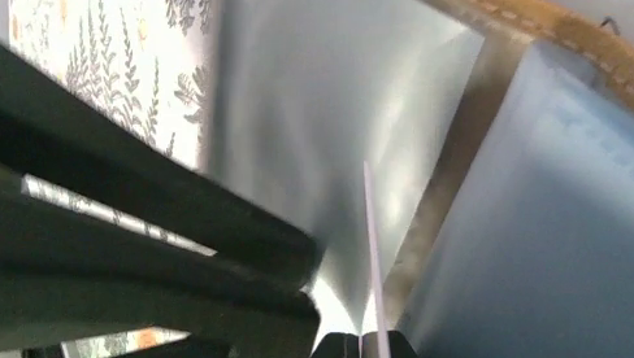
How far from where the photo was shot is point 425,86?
0.085m

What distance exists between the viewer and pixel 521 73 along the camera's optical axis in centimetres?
6.7

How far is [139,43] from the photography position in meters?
0.208

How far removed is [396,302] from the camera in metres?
0.098

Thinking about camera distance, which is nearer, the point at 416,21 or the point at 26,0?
the point at 416,21

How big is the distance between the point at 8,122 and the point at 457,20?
0.074 meters

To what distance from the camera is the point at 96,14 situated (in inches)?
9.86

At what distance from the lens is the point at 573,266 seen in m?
0.060

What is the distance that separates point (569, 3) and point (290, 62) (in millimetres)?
61

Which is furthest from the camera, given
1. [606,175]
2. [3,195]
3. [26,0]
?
[26,0]

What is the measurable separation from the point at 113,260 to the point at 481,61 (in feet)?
0.190

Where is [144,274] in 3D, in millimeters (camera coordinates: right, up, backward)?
(-24, -13, -81)

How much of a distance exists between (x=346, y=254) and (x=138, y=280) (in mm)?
42

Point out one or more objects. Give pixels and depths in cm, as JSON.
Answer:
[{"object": "pale credit card", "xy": [369, 236], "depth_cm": 10.0}]

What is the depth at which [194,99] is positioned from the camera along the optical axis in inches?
6.79

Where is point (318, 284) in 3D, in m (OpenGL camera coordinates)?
(0.001, -0.023, -0.123)

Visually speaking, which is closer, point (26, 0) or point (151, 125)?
point (151, 125)

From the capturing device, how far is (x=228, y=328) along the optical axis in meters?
0.090
